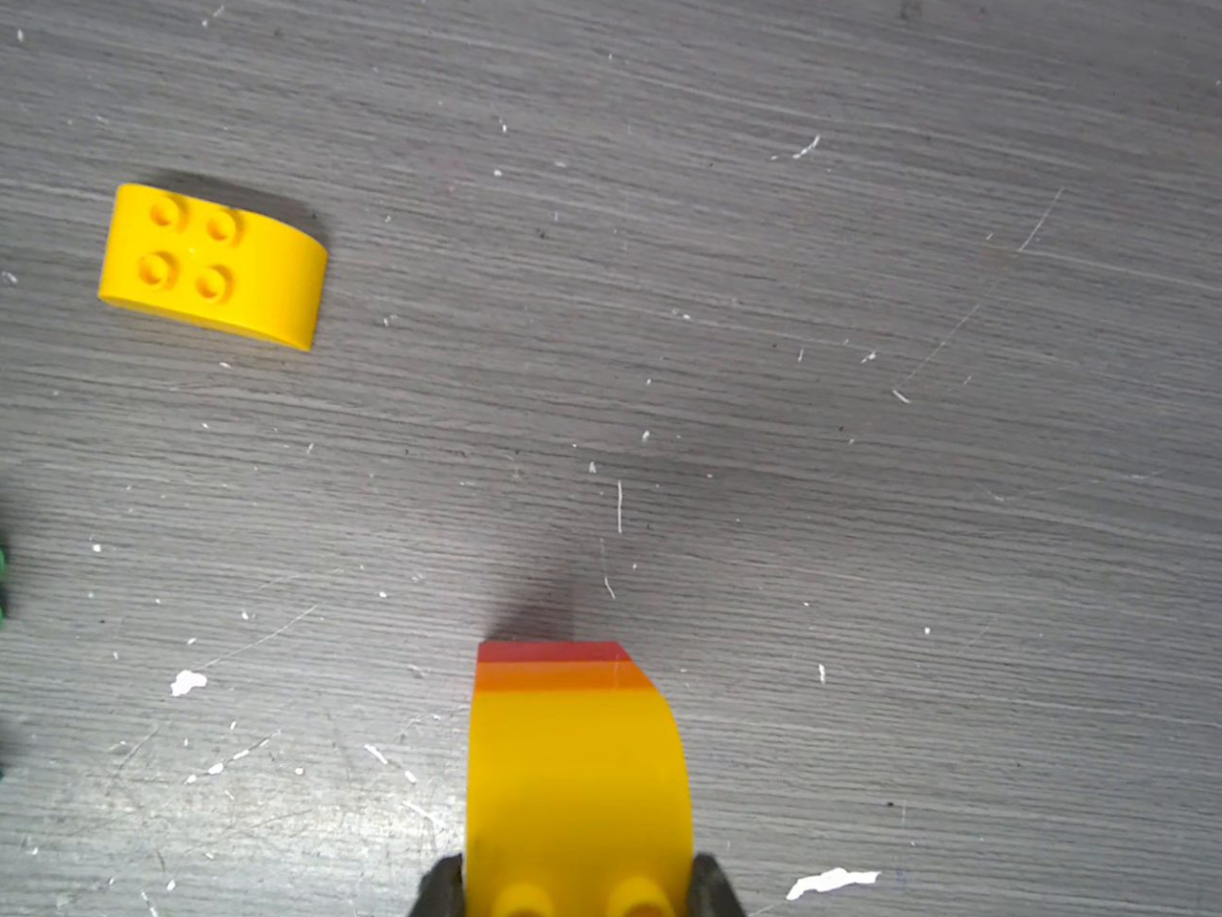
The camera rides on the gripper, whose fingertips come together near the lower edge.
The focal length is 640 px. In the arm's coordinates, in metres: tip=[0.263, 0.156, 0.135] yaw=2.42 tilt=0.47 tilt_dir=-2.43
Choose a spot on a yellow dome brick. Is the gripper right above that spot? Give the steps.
Yellow dome brick: at (579, 766)
Where the gripper would land: (589, 887)
Offset right in the image ≈ -0.001 m
Offset up in the image ≈ 0.016 m
Image right, in the arm's axes = (cos(yaw), sin(yaw)) = (cos(2.42), sin(2.42)) = (-0.751, 0.661)
Image up, in the arm's axes = (-sin(yaw), cos(yaw)) = (-0.661, -0.751)
Move = offset right · image right + offset up · image up = -0.001 · (-0.751, 0.661) + 0.016 · (-0.661, -0.751) = (-0.010, -0.013) m
Goal = tip + move = (0.263, 0.156) + (-0.010, -0.013) = (0.253, 0.143) m
Length of the move = √((-0.010)² + (-0.013)²) = 0.016 m
Lined up (within 0.02 m)? 0.016 < 0.02, so yes
